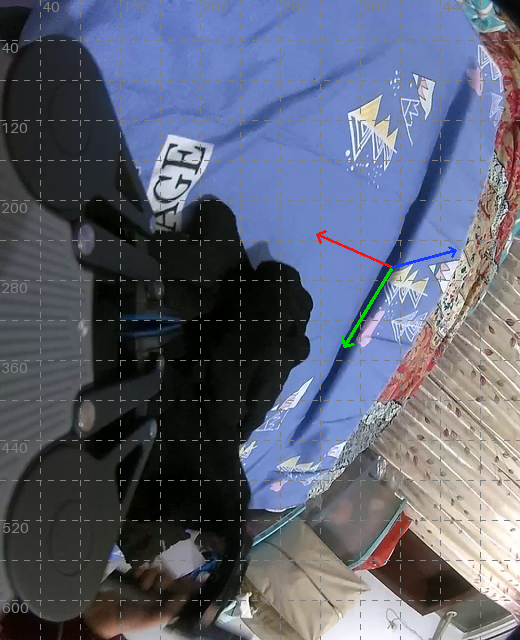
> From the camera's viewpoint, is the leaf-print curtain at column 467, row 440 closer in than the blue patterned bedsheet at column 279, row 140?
nope
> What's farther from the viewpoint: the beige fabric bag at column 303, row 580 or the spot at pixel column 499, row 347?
the spot at pixel column 499, row 347
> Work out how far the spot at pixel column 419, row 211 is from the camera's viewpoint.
17.0 inches
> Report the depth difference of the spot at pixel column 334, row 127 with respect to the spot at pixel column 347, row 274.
-7.8 inches
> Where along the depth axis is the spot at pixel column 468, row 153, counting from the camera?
14.8 inches
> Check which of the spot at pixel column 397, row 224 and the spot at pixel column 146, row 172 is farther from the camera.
the spot at pixel column 397, row 224
